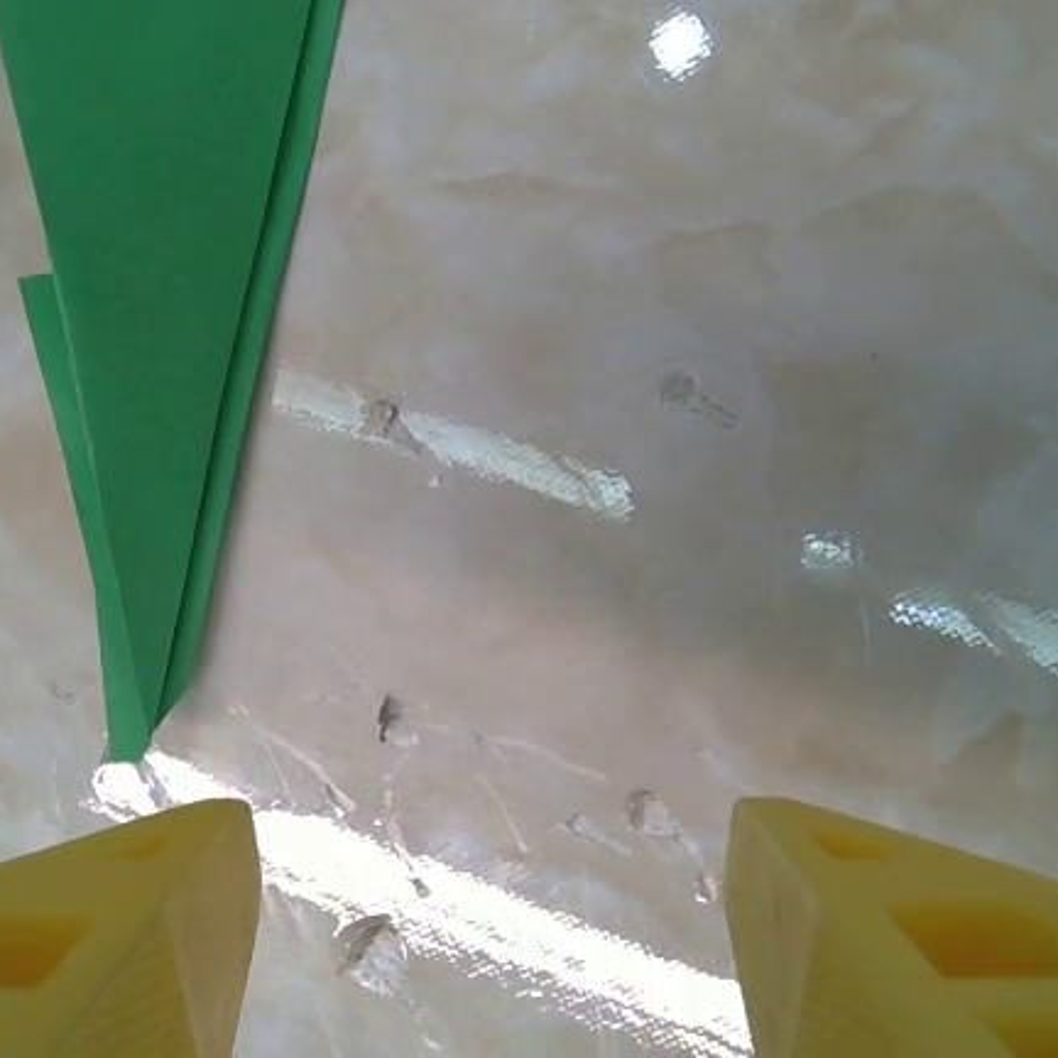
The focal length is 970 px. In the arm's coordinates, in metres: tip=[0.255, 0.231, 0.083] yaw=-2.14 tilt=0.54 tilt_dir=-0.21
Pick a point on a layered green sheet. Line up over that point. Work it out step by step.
Layered green sheet: pixel (162, 15)
Going straight down, the gripper lands at: (580, 706)
Offset right in the image ≈ -0.070 m
Offset up in the image ≈ 0.120 m
Image right, in the arm's axes = (cos(yaw), sin(yaw)) = (cos(-2.14), sin(-2.14)) = (-0.539, -0.842)
Image up, in the arm's axes = (-sin(yaw), cos(yaw)) = (0.842, -0.539)
Move = offset right × image right + offset up × image up = -0.070 × (-0.539, -0.842) + 0.120 × (0.842, -0.539) = (0.139, -0.006) m
Target = tip + move = (0.255, 0.231) + (0.139, -0.006) = (0.394, 0.225) m
Distance to move = √(0.139² + (-0.006)²) = 0.139 m
Lined up before the move (within 0.02 m)? 0.139 ≥ 0.02, so no
